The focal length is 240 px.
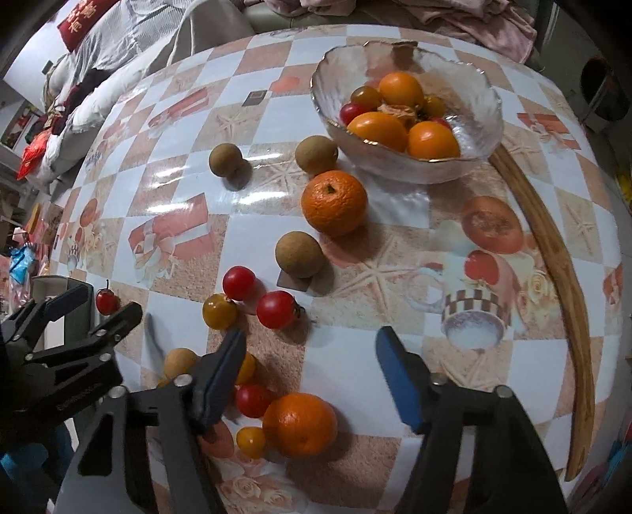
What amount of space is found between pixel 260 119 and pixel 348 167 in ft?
0.318

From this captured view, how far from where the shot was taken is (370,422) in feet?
0.387

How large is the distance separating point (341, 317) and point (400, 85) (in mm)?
162

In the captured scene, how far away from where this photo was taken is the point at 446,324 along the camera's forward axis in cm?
12.2

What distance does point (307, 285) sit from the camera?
14.2cm

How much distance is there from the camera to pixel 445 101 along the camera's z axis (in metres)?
0.136

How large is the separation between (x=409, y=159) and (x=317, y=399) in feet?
0.404

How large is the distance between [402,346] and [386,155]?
87 mm

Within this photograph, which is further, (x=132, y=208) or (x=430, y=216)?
(x=132, y=208)

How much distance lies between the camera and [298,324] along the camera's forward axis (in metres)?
0.138

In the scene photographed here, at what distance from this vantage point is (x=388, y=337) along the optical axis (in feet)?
0.332

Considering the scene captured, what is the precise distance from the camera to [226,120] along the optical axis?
0.617ft

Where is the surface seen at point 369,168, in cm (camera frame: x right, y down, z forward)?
(3.4, -5.8, 12.7)

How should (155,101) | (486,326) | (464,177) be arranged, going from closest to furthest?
(486,326), (464,177), (155,101)

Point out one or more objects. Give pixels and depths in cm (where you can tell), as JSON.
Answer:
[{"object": "orange", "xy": [300, 423], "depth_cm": 9.7}, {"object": "curved wooden strip", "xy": [553, 253]}, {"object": "glass bowl", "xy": [490, 99]}]

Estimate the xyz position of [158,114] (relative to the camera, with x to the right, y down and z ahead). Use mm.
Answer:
(-202, -208, 226)

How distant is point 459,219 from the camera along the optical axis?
5.18 inches
